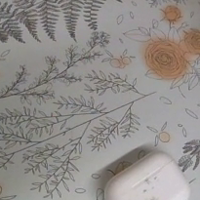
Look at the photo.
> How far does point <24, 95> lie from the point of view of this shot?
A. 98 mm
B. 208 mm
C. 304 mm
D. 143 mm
C
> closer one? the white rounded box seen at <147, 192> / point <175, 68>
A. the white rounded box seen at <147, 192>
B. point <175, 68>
A
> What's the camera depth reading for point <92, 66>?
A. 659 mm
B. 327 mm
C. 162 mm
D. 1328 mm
B
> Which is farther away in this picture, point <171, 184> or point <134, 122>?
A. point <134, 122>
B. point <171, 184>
A
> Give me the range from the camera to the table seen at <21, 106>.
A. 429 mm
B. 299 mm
B
